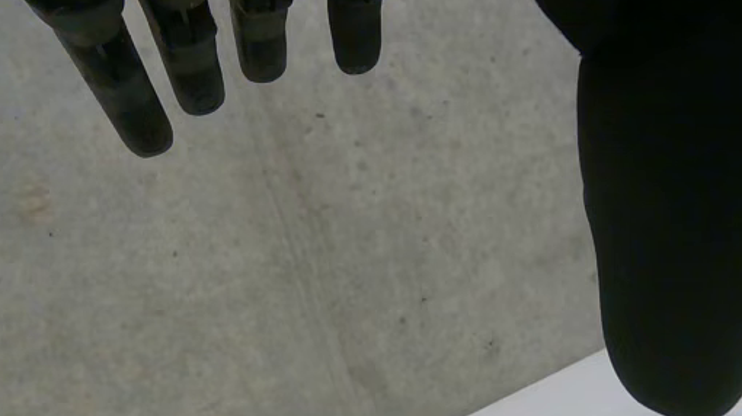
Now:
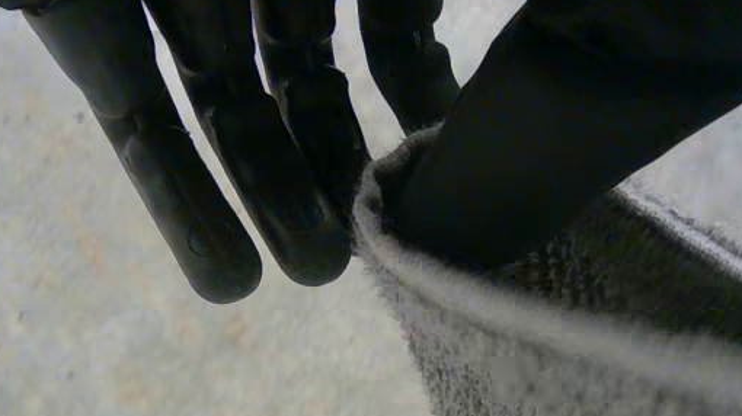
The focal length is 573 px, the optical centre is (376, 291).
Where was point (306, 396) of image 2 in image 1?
[103, 304]
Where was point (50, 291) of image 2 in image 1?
out of view
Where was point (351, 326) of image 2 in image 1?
[178, 239]
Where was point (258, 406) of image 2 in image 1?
[39, 302]
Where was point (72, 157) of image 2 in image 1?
out of view
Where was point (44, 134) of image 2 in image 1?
out of view
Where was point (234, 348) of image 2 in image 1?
[26, 226]
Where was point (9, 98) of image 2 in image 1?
out of view
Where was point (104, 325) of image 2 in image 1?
out of view
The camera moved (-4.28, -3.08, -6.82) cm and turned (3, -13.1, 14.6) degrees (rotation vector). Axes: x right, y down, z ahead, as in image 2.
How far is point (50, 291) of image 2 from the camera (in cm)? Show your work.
In image 1: out of view, so can't triangulate
Depth by eye ≈ 69.5 cm
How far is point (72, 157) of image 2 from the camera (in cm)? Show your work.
In image 1: out of view, so can't triangulate
Depth by eye ≈ 71.2 cm
